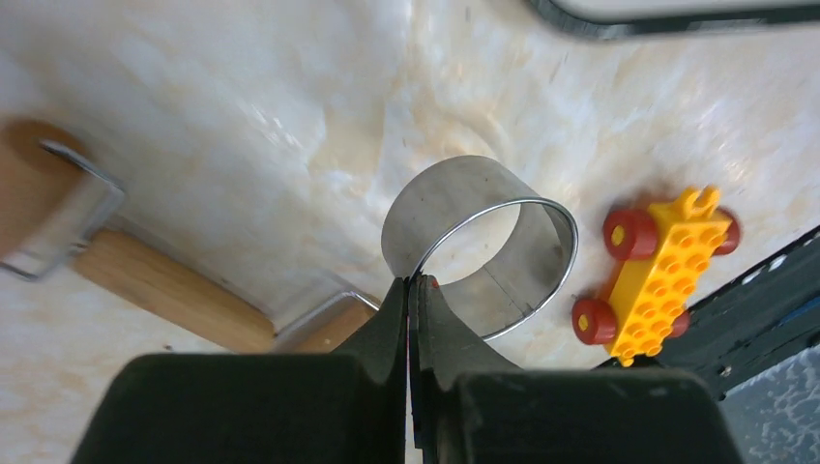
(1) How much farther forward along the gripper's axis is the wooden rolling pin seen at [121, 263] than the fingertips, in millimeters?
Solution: The wooden rolling pin seen at [121, 263]: 18 millimeters.
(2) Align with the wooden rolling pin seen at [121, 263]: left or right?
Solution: Should be left.
